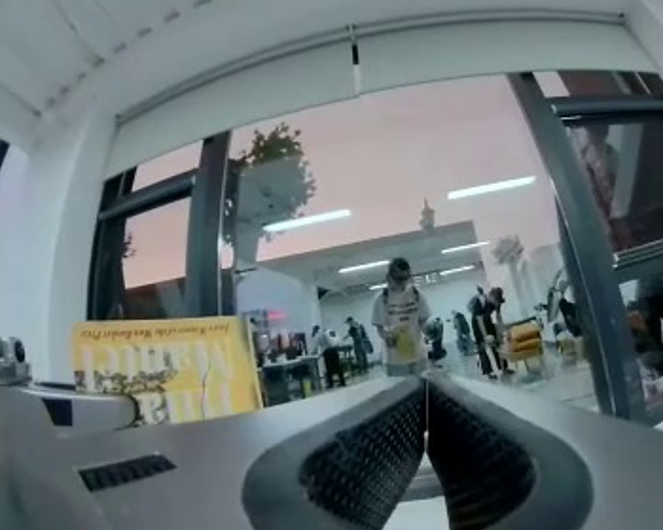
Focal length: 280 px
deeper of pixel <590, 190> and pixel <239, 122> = pixel <239, 122>
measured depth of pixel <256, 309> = 54.4 inches
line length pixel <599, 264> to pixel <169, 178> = 84.9 inches
